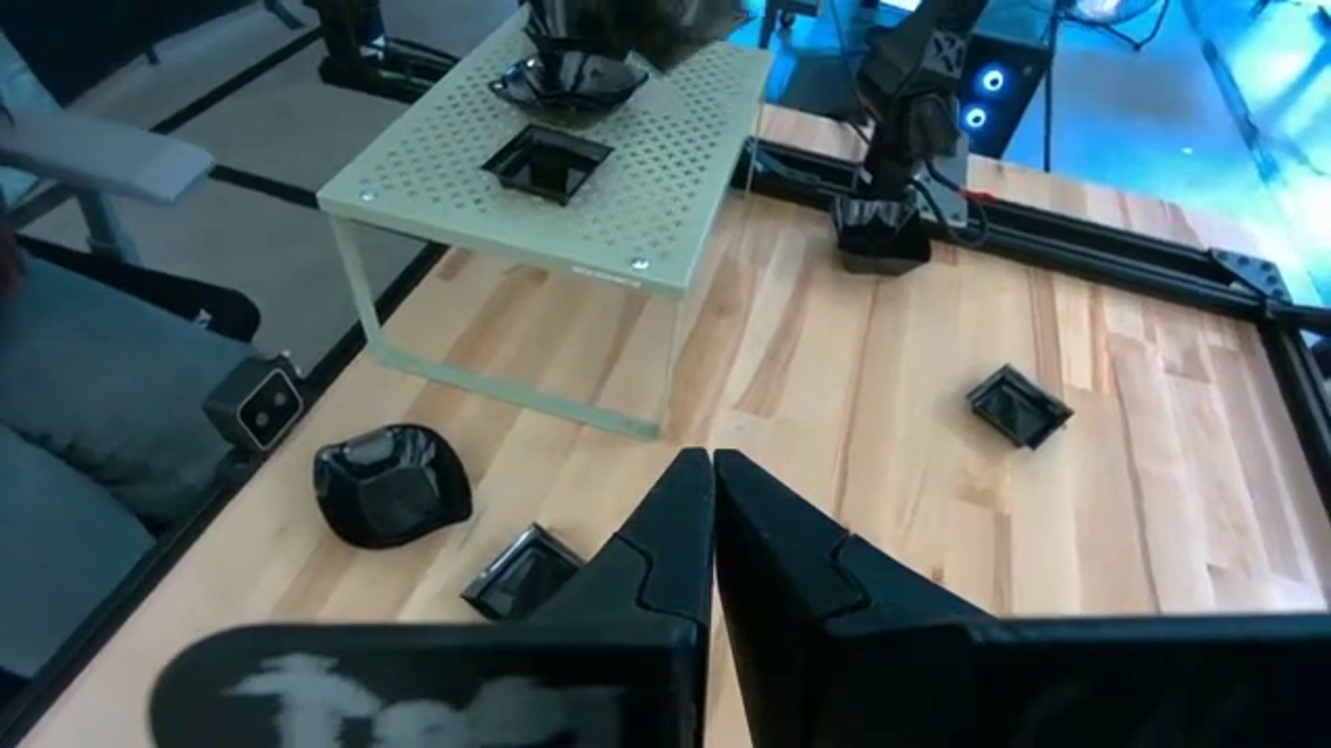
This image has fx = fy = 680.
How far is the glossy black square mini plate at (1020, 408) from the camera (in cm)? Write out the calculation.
Real span ≈ 6.1 cm
Opposite edges: (984, 381), (1051, 433)
Span in the image = √((1051 − 984)² + (433 − 381)²) = 85 px
Depth = focal length × real span ÷ span in the image = 680 × 6.1 ÷ 85 = 48.8 cm
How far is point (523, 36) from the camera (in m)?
0.55
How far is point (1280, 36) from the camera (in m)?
3.51
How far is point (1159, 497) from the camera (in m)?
0.49
